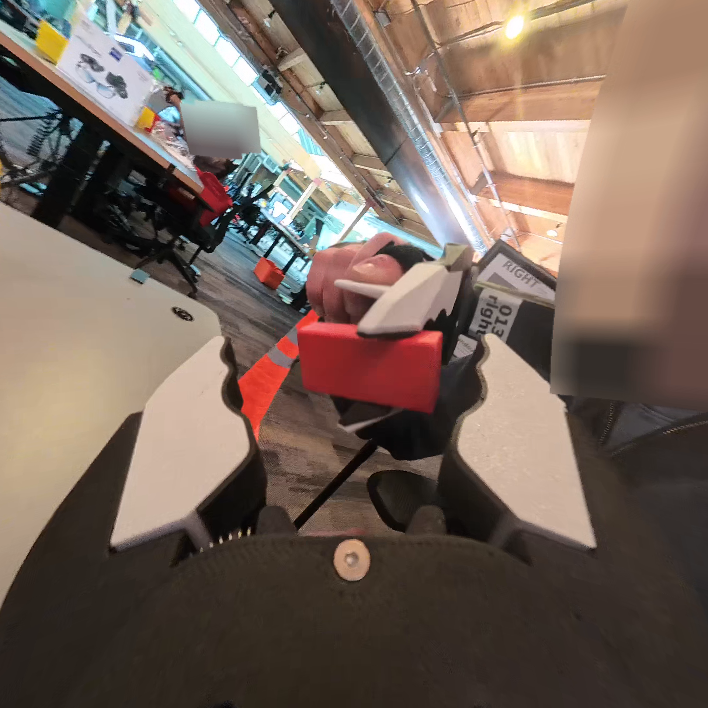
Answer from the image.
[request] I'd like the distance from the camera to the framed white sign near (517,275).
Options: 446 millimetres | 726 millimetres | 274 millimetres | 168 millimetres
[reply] 726 millimetres
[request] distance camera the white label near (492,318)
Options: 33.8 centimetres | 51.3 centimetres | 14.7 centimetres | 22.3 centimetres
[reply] 22.3 centimetres
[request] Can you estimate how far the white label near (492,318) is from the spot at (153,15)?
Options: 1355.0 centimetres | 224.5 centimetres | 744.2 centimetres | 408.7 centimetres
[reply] 744.2 centimetres
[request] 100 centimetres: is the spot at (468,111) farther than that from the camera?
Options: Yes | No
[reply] Yes
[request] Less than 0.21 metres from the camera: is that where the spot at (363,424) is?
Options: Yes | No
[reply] Yes
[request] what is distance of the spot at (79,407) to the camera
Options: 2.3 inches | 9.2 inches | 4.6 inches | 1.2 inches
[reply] 9.2 inches
